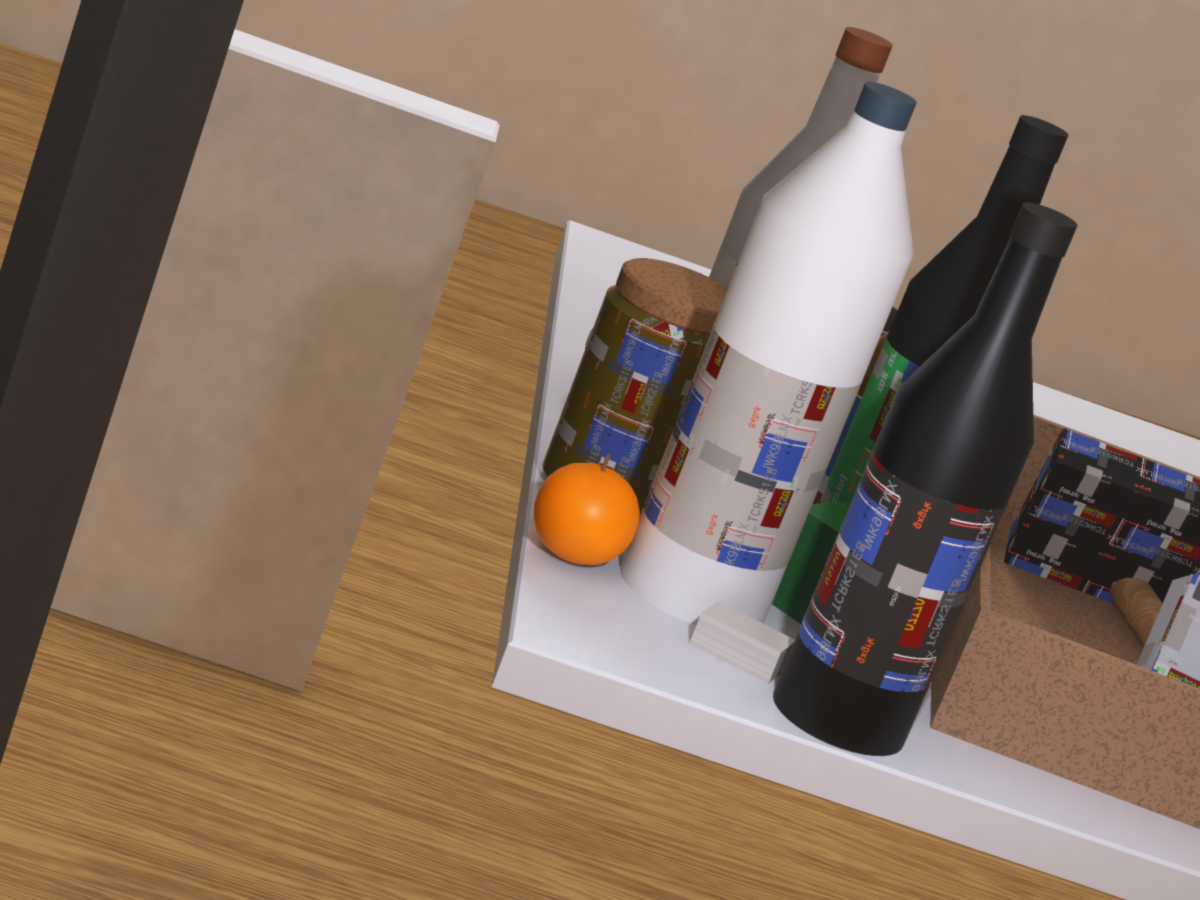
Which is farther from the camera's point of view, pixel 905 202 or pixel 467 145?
pixel 467 145

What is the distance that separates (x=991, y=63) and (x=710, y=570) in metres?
3.470

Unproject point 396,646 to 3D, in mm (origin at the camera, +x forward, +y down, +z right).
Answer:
(3448, 216, -224)

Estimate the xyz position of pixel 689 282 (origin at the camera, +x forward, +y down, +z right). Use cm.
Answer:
(184.7, -9.9, 5.3)

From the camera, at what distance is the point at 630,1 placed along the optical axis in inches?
198.07

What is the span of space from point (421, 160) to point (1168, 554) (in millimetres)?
1253

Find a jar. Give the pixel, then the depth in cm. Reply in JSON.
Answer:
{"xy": [636, 371], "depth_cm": 181.7}

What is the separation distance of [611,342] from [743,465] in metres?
0.147

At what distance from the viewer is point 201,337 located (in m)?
3.127

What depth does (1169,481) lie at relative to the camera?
1969 millimetres

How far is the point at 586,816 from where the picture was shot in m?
3.229

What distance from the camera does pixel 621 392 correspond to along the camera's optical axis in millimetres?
1823

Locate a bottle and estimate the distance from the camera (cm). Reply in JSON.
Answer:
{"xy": [779, 372], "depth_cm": 169.8}

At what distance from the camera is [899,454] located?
63.75 inches

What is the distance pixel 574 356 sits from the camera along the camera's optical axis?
6.911 feet

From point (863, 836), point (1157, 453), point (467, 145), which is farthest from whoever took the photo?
point (863, 836)

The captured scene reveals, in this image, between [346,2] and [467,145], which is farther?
[346,2]

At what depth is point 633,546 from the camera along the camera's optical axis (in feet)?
5.810

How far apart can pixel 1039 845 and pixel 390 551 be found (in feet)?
6.790
